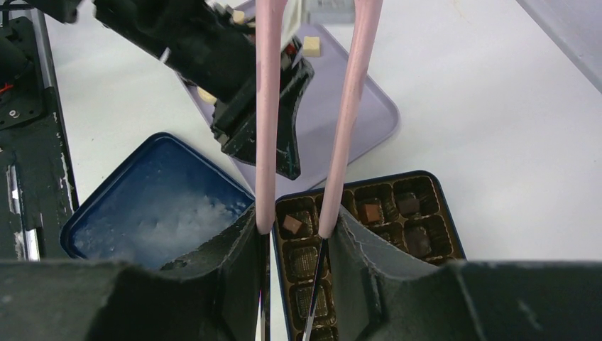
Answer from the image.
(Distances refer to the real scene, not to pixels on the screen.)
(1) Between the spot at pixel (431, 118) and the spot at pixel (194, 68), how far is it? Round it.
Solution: 32 centimetres
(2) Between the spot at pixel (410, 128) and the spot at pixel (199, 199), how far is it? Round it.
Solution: 29 centimetres
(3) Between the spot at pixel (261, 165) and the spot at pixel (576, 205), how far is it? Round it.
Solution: 44 centimetres
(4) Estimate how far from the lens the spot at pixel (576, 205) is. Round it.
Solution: 37 centimetres
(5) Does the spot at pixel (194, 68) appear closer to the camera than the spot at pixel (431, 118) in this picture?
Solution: Yes
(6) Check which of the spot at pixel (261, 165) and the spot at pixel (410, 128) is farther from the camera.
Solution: The spot at pixel (410, 128)
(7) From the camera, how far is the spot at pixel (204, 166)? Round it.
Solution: 40 centimetres
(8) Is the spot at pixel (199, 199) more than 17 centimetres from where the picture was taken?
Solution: Yes
